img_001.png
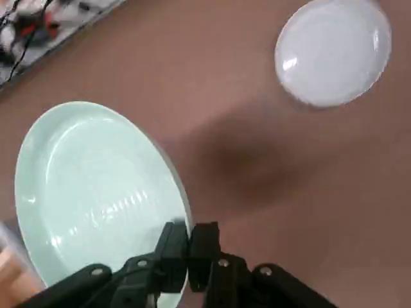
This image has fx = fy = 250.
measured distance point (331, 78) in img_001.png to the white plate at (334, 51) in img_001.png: 4.8 centimetres
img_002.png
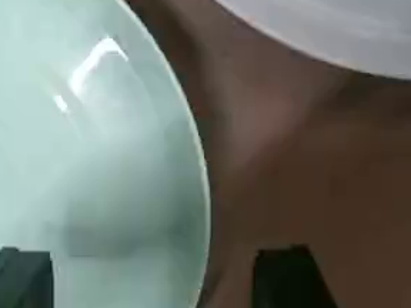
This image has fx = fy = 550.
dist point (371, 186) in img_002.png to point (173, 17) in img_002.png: 8.1 centimetres
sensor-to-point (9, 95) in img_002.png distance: 18.1 centimetres
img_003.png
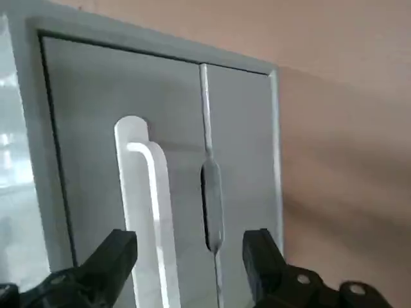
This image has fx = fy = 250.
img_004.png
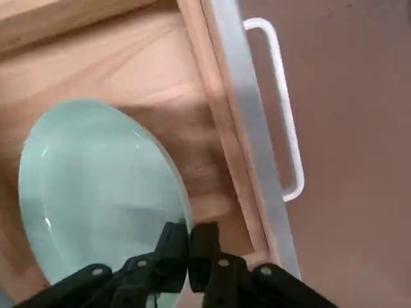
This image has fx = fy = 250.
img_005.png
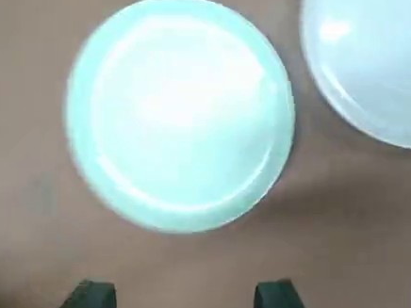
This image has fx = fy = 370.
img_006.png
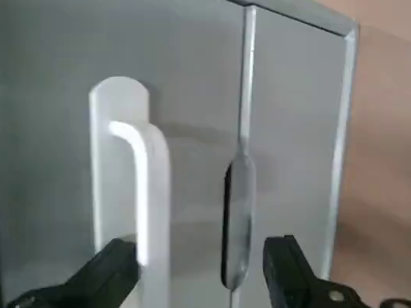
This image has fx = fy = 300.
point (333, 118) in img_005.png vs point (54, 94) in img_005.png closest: point (333, 118) in img_005.png
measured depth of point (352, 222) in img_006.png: 32.4 centimetres
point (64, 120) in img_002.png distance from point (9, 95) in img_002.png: 2.1 centimetres
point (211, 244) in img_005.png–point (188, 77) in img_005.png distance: 14.4 centimetres
